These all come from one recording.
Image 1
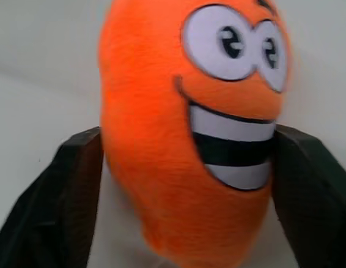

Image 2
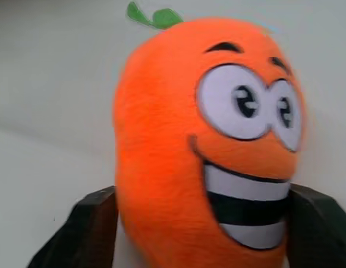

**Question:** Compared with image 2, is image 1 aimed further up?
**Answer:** no

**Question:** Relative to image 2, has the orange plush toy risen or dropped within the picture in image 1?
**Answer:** risen

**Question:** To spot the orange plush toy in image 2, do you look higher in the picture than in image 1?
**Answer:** no

